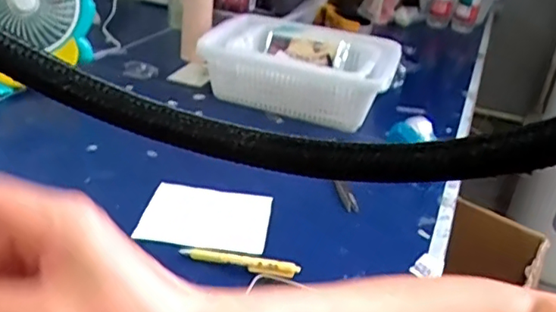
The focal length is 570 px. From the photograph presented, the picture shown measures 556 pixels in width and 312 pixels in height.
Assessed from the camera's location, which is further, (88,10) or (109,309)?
(88,10)

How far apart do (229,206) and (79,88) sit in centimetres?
46.8

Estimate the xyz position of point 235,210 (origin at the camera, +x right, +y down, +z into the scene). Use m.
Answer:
(-0.056, 0.072, 0.767)

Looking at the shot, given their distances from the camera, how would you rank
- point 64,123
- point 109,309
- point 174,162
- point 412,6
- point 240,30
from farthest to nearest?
point 412,6 → point 240,30 → point 64,123 → point 174,162 → point 109,309

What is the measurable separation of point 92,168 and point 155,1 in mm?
967

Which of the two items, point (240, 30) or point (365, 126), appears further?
point (240, 30)

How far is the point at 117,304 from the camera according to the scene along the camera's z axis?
240 mm

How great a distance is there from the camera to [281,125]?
1.04 metres

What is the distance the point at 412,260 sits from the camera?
0.73m

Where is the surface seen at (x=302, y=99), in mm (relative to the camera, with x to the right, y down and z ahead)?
(44, -101, 1023)

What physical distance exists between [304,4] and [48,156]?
0.74 metres

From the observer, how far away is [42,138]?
928 mm

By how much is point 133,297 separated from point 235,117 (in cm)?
82.6

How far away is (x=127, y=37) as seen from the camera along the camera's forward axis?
1827 mm

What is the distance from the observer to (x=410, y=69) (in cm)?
142.9

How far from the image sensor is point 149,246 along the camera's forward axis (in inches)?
26.76

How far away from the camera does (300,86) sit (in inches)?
40.09

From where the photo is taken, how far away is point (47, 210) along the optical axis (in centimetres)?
24.4

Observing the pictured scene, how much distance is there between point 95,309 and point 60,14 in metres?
0.93

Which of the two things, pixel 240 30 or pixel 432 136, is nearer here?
pixel 432 136

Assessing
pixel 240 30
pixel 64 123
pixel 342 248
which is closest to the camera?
pixel 342 248

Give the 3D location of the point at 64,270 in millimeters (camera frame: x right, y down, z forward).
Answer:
(-90, 48, 241)

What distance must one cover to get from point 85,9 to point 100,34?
399 millimetres
